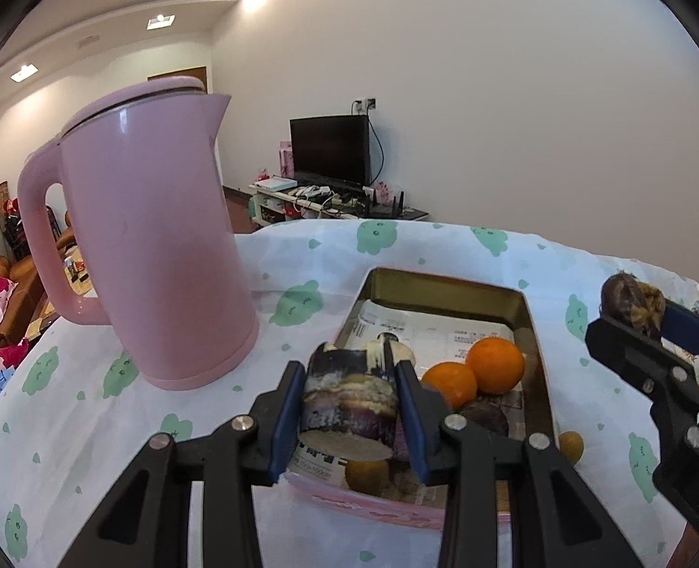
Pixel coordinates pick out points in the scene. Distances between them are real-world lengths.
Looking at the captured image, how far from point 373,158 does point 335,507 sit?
1789 mm

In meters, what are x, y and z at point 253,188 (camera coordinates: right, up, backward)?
(-0.800, 0.806, -2.198)

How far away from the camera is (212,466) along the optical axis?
0.055m

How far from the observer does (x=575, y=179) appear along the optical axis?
0.882m

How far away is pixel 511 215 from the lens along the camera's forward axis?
1184 millimetres

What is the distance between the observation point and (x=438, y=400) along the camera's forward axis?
8.8 cm

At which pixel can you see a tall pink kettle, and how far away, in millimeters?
[147,257], 151 millimeters

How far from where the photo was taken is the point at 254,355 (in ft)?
0.776

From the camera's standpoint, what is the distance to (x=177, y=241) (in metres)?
0.163

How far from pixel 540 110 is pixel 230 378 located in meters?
1.414

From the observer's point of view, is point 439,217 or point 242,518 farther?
point 439,217

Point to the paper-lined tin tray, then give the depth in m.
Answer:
[451,282], 0.253 m

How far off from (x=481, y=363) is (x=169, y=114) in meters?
0.265

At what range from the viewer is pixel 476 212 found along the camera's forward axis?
52.02 inches

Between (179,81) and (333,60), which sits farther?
(333,60)

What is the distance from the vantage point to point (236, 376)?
21.5cm

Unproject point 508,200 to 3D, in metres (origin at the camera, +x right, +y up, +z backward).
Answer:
(0.755, 0.405, -1.172)

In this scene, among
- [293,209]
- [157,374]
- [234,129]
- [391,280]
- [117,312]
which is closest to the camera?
[117,312]

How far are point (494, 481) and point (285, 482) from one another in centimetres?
14.1
